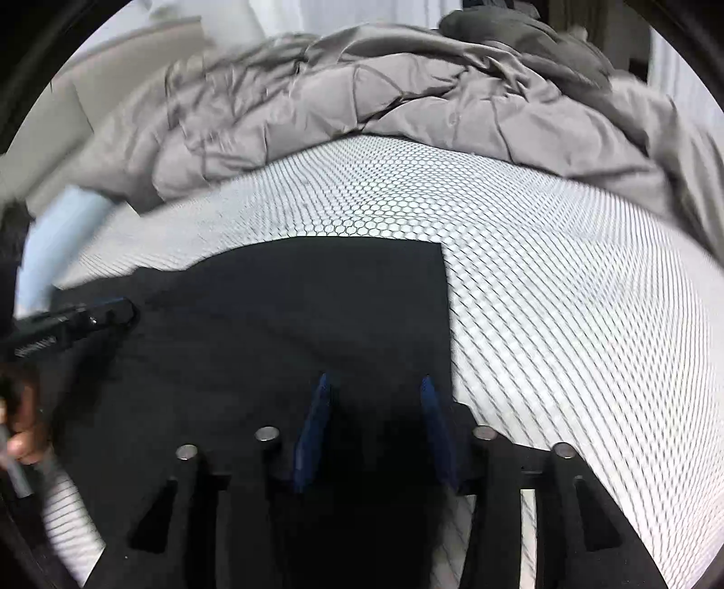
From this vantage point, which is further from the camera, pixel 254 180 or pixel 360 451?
pixel 254 180

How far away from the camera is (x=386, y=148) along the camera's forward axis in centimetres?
36.2

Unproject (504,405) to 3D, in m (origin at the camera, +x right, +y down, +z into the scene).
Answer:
(0.075, 0.053, 0.138)

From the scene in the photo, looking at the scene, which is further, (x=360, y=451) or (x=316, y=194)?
(x=316, y=194)

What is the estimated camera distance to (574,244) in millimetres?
213

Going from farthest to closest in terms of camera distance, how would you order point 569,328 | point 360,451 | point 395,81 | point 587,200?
point 395,81 → point 587,200 → point 569,328 → point 360,451

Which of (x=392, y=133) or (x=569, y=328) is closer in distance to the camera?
(x=569, y=328)

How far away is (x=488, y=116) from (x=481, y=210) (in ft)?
0.748

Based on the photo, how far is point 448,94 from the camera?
0.360 meters

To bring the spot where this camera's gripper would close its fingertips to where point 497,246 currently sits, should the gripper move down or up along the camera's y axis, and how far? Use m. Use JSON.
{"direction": "up", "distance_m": 0.091}

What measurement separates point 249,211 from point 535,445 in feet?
1.138

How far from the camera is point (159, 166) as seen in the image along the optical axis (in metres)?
0.379

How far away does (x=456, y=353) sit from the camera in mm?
160

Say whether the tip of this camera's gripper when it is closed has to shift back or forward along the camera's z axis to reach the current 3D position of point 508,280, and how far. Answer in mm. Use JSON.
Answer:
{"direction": "forward", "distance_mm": 63}

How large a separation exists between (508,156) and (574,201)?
12.7 cm

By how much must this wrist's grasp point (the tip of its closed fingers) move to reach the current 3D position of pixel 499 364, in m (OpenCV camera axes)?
(0.076, -0.005, 0.024)

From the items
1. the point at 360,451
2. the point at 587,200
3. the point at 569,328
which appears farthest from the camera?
the point at 587,200

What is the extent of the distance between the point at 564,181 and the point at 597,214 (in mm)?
85

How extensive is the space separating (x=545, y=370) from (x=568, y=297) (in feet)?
0.236

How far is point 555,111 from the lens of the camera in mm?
287

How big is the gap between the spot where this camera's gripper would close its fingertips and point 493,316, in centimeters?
9.8

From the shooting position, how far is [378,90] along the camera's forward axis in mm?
353

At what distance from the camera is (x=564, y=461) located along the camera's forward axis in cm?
5.7

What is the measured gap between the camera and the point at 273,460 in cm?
7.0

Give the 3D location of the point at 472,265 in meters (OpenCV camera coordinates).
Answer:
(0.078, -0.035, 0.204)

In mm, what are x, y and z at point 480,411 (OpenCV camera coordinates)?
(60, 55, 138)

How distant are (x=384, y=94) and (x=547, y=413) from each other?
0.479 metres
